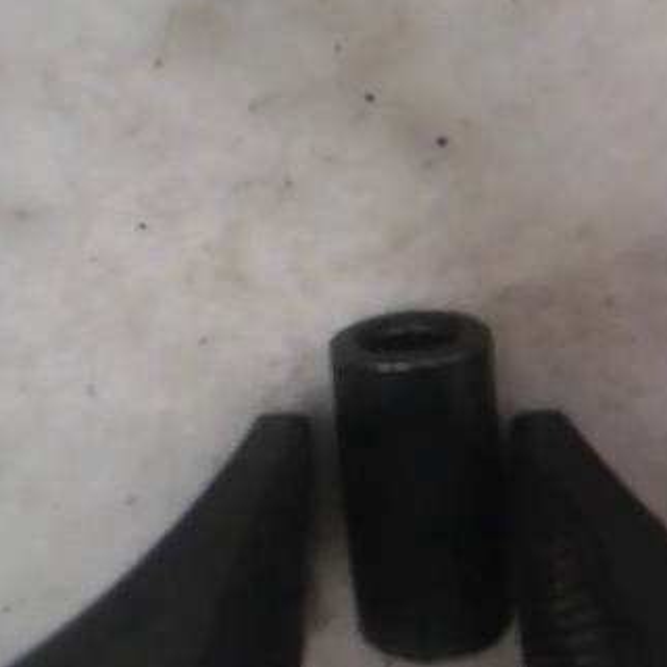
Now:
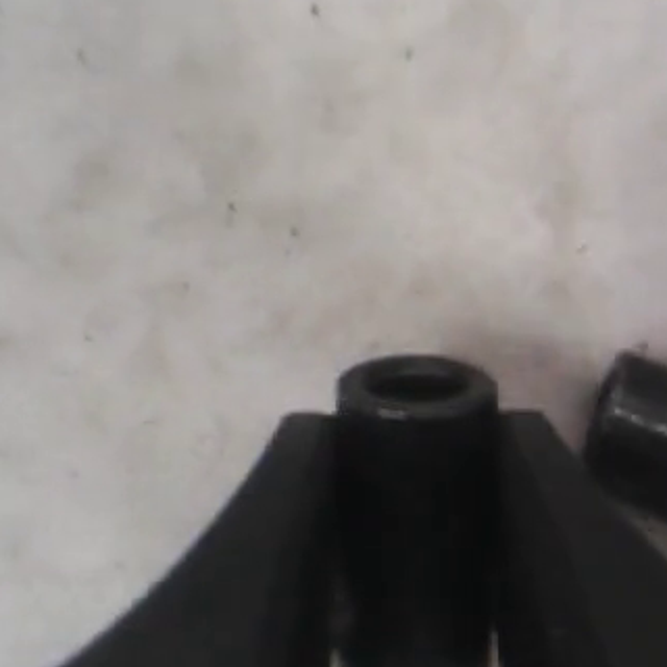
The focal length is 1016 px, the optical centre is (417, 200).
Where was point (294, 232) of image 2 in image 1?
[440, 141]
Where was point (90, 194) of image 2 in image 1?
[179, 50]
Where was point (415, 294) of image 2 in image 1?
[573, 239]
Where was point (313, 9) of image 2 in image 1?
out of view
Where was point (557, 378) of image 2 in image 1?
out of view
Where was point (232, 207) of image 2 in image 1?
[366, 98]
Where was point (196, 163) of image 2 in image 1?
[330, 35]
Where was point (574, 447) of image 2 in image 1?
out of view
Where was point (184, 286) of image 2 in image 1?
[284, 185]
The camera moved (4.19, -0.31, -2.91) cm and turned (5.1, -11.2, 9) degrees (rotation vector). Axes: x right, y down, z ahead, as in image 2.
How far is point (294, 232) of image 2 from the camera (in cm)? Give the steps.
Match in image 1: (440, 141)
Lens distortion: small
With the camera's turn undone = (440, 141) rotated by (-5.1, 11.2, -9) degrees = (639, 212)
Parallax in x = 639 - 294 = 345 px
Pixels from centre = 639 - 417 = 222 px
Depth = (focal length * move right - pixels from centre * move ahead) / parallax = (1016 * 4.19 - 222 * (-2.91)) / 345 = (4257.04 - (-646.02)) / 345 = 4903.06 / 345 = 14.2 cm
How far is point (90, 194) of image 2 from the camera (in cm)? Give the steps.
Match in image 1: (179, 50)
Lens distortion: small
With the camera's turn undone = (179, 50) rotated by (-5.1, 11.2, -9) degrees = (369, 167)
Parallax in x = 369 - 90 = 279 px
Pixels from centre = 369 - 417 = -48 px
Depth = (focal length * move right - pixels from centre * move ahead) / parallax = (1016 * 4.19 - (-48) * (-2.91)) / 279 = (4257.04 - 139.68) / 279 = 4117.36 / 279 = 14.8 cm
